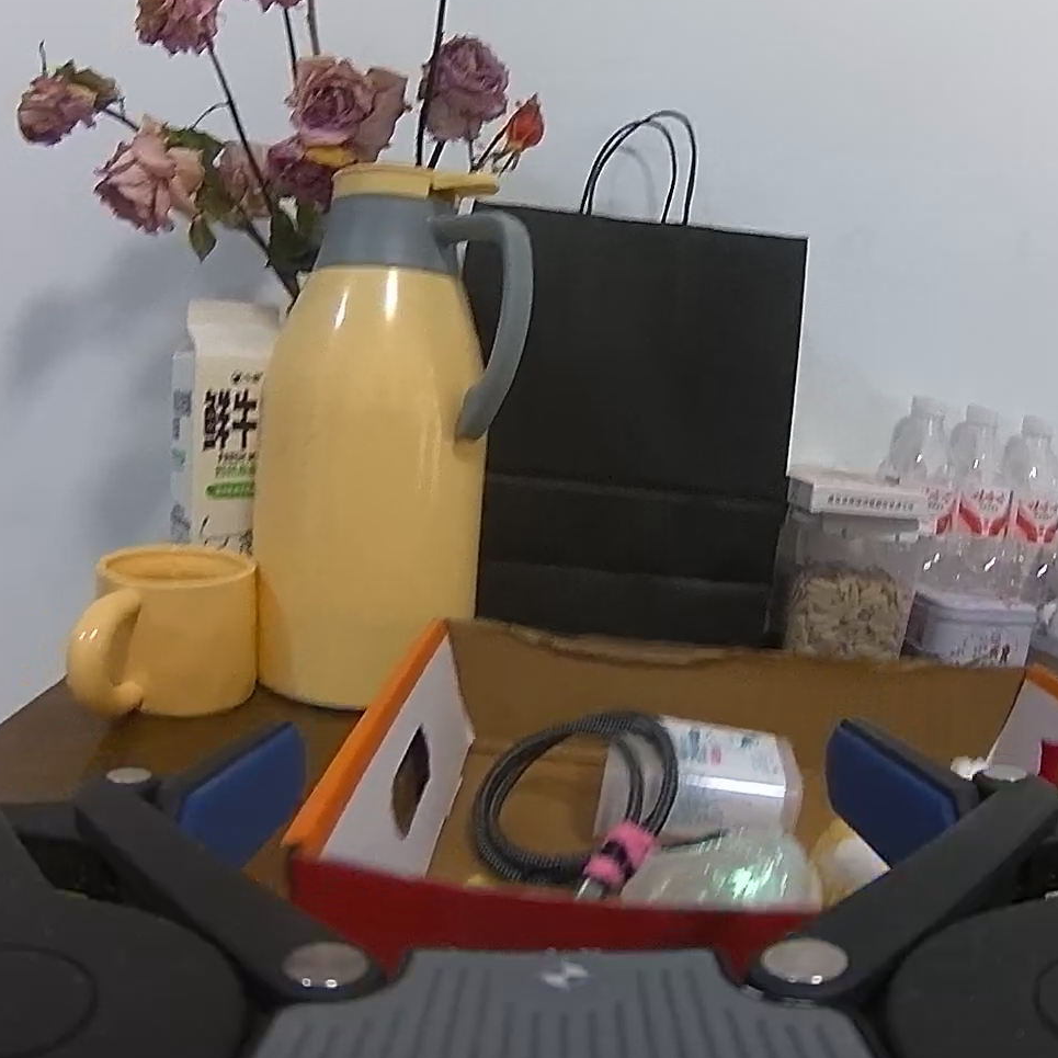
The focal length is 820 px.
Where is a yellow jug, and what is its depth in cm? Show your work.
Location: (372, 471)
Edge pixels: (261, 414), (484, 455)
Size in pixels = sqrt((484 - 261)^2 + (455 - 414)^2) = 227 px
Real size: about 13.2 cm
Depth = focal length * real size / size in pixels = 820 * 13.2 / 227 = 47.7 cm
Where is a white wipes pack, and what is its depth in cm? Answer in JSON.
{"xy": [734, 769], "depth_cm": 32.5}
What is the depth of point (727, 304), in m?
0.580
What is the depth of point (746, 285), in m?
0.576
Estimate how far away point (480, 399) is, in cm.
43.9
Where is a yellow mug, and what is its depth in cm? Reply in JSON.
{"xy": [180, 632], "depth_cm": 40.0}
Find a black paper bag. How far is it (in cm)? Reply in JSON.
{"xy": [640, 428], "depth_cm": 59.4}
